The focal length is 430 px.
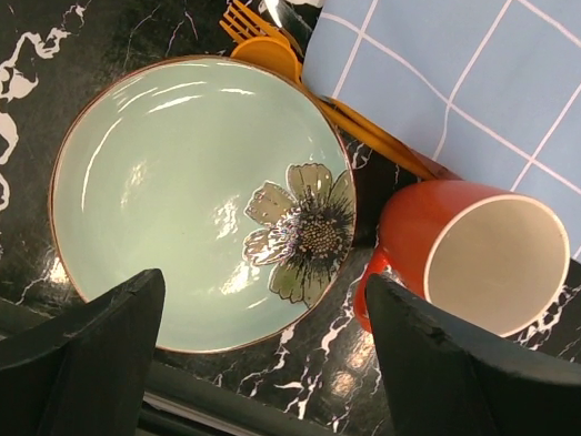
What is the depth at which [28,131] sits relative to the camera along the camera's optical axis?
272mm

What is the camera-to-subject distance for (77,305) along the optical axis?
304mm

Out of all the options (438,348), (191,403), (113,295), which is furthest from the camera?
(191,403)

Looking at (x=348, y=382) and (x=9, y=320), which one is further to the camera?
(x=348, y=382)

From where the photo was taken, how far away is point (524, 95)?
0.319 metres

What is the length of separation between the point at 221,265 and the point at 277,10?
17.4cm

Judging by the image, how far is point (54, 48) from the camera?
26.3 centimetres

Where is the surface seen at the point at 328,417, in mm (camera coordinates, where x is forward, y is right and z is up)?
(362, 32, -169)

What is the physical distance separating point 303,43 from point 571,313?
315 mm

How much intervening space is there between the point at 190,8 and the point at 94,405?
0.819 feet

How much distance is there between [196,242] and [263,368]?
120mm

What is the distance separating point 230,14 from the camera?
27.5 centimetres

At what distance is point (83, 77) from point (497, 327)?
29.0 cm

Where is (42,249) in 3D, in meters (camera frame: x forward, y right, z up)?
(0.291, -0.172, -0.022)

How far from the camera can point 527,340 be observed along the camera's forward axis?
0.374 m

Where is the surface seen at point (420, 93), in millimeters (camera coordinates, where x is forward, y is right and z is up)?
(292, 86, 82)

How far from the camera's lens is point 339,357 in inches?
13.76

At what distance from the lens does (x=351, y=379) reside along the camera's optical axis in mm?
357

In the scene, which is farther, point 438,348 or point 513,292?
point 513,292

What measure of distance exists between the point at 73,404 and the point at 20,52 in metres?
0.259

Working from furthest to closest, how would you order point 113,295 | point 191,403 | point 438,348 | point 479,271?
point 191,403, point 479,271, point 113,295, point 438,348

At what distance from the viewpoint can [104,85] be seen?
0.272 meters

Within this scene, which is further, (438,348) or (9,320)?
(9,320)
